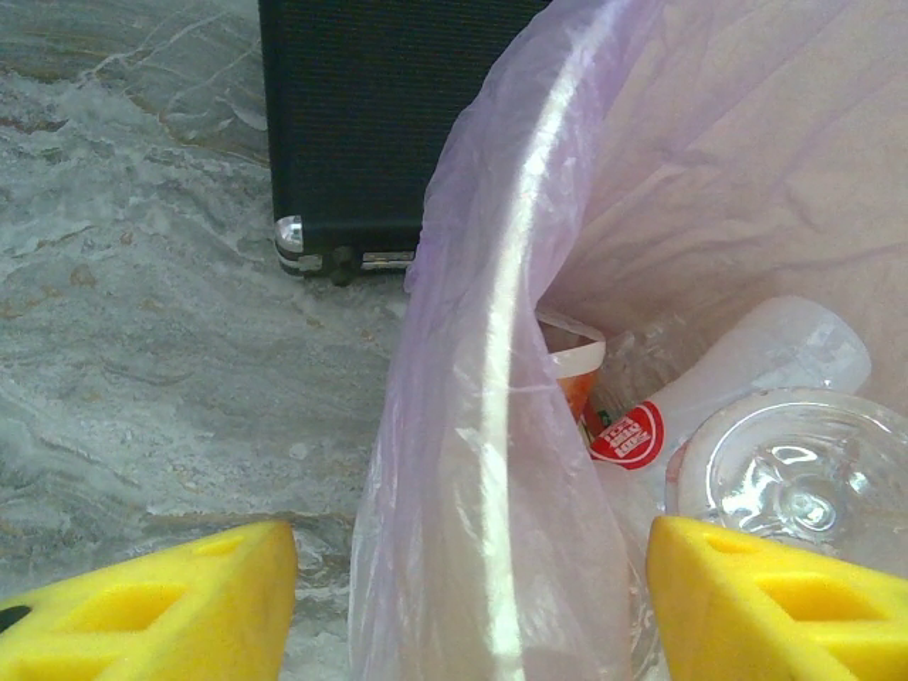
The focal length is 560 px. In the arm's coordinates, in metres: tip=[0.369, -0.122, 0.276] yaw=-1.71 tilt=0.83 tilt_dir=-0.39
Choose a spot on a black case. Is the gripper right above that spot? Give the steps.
Black case: at (371, 78)
Spot straight below the gripper: (354, 545)
Offset right in the picture ~ -0.013 m, ignoring height (the point only appears right of the landing spot because of the viewpoint)
Offset up in the picture ~ 0.278 m
Picture right, in the arm's axes = (cos(yaw), sin(yaw)) = (cos(-1.71), sin(-1.71)) = (-0.139, -0.990)
Picture up, in the arm's axes = (-sin(yaw), cos(yaw)) = (0.990, -0.139)
Move = offset right * picture right + offset up * picture up = -0.013 * (-0.139, -0.990) + 0.278 * (0.990, -0.139) = (0.277, -0.026) m
Goal = tip + move = (0.369, -0.122) + (0.277, -0.026) = (0.646, -0.148) m
Distance to move = sqrt(0.277**2 + (-0.026)**2) = 0.278 m
Lined up (within 0.02 m)? 0.278 >= 0.02, so no
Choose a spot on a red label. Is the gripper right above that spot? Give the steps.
Red label: at (632, 440)
Spot straight below the gripper: (354, 545)
Offset right in the picture ~ 0.098 m
Offset up in the picture ~ 0.040 m
Picture right, in the arm's axes = (cos(yaw), sin(yaw)) = (cos(-1.71), sin(-1.71)) = (-0.139, -0.990)
Picture up, in the arm's axes = (-sin(yaw), cos(yaw)) = (0.990, -0.139)
Move = offset right * picture right + offset up * picture up = 0.098 * (-0.139, -0.990) + 0.040 * (0.990, -0.139) = (0.026, -0.103) m
Goal = tip + move = (0.369, -0.122) + (0.026, -0.103) = (0.395, -0.225) m
Distance to move = sqrt(0.026**2 + (-0.103)**2) = 0.106 m
Lined up (within 0.02 m)? 0.106 >= 0.02, so no
